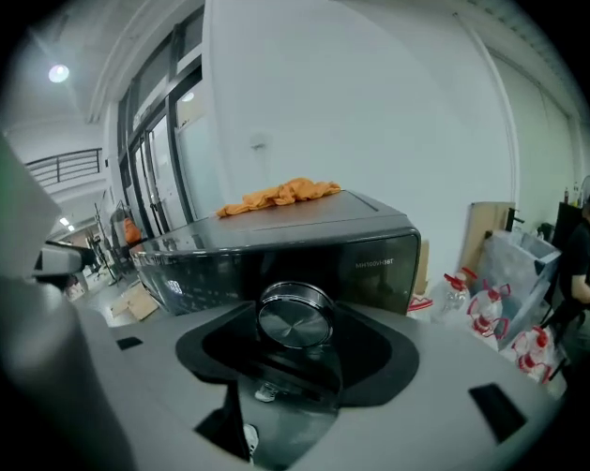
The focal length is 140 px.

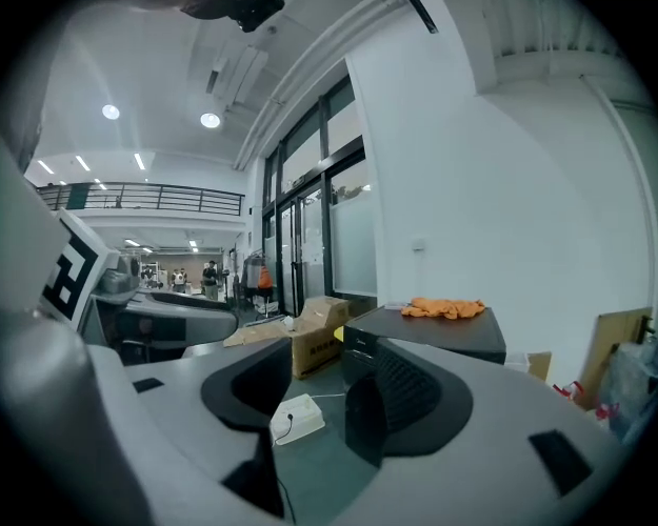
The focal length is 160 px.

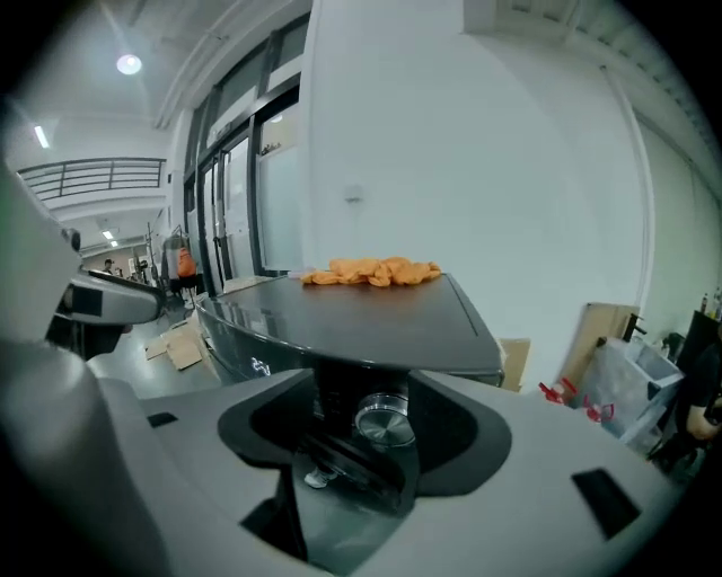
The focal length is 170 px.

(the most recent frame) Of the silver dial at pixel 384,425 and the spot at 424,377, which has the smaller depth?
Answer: spot at 424,377
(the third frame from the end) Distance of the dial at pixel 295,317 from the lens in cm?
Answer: 9.9
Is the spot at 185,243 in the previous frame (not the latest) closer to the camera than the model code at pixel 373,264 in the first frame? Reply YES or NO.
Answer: NO.
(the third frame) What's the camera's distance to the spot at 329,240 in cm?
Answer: 101.8
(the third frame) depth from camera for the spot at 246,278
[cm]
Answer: 161.0
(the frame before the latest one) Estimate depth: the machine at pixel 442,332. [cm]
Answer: 47.7
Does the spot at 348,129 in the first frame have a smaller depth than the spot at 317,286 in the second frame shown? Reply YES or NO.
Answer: YES.
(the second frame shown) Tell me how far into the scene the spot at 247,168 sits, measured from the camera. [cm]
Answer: 454.5
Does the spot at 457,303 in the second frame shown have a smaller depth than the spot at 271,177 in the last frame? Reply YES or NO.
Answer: YES.
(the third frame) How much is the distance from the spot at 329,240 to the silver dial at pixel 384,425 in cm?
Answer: 99.8
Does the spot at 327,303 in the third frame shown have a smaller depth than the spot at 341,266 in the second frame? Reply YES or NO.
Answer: YES.
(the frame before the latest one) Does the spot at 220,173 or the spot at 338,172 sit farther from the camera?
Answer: spot at 220,173
